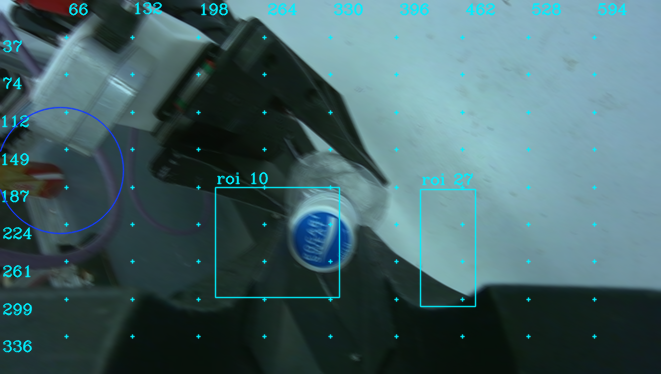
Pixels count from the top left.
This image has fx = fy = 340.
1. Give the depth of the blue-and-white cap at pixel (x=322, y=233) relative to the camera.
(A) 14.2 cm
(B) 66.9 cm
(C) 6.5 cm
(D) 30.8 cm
A
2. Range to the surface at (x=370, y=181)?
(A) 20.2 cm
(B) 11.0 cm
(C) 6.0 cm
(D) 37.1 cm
A
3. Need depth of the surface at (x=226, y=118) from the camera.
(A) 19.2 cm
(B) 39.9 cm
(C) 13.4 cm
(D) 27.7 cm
A
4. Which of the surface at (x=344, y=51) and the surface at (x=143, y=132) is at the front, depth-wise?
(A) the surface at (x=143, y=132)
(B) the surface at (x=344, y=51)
B
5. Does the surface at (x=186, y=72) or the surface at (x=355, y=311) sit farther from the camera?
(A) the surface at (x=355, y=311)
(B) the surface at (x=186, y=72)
A
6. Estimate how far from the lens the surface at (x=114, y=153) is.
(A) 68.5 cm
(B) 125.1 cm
A
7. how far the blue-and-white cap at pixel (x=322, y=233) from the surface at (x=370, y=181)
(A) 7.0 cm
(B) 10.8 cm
A
